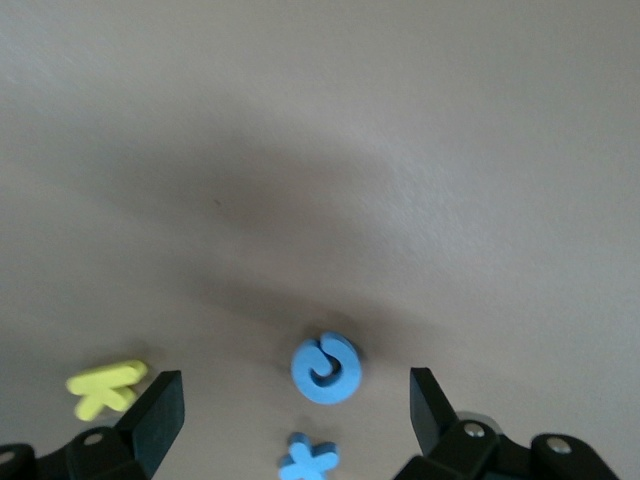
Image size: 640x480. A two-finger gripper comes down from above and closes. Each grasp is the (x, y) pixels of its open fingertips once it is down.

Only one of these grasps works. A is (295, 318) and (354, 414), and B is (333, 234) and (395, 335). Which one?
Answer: A

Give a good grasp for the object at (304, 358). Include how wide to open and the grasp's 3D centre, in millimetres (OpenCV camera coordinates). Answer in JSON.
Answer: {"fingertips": [[270, 369], [382, 363]], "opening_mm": 53, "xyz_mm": [2, 59, 183]}

